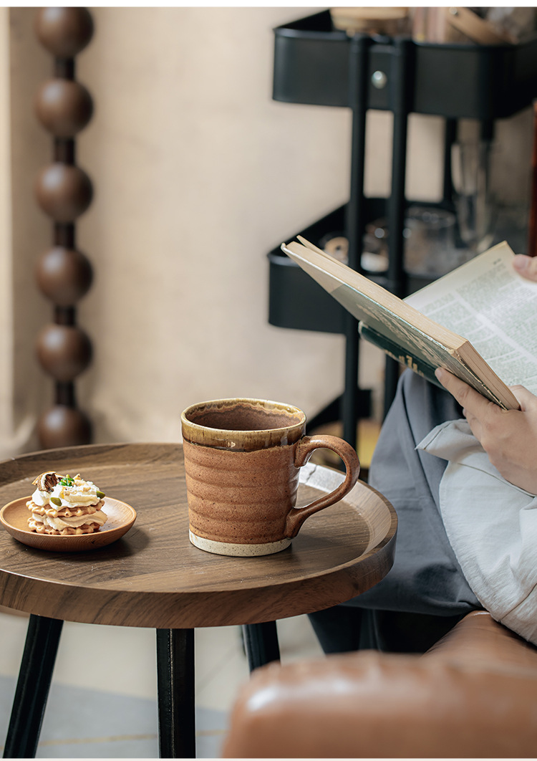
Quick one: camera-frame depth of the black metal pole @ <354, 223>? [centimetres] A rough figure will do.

That's 137 cm.

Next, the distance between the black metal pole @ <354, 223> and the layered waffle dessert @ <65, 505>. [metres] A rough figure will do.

roughly 0.61 m

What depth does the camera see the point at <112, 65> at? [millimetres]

1849 mm, roughly.

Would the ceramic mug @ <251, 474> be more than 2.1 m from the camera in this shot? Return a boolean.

false

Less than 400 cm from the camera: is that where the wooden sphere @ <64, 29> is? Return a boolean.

true

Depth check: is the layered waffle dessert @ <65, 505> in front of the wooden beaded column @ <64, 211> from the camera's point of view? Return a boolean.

true

